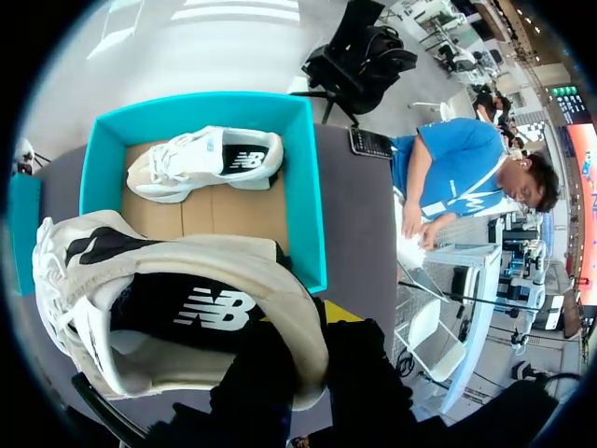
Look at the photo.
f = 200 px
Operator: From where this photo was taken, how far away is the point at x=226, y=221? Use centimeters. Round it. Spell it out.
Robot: thirty-four centimetres
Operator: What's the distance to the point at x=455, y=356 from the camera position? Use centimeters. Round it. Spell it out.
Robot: ninety-three centimetres
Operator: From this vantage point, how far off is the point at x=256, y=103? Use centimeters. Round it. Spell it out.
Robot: twenty-five centimetres
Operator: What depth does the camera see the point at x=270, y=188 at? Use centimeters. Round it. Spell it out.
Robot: thirty-seven centimetres
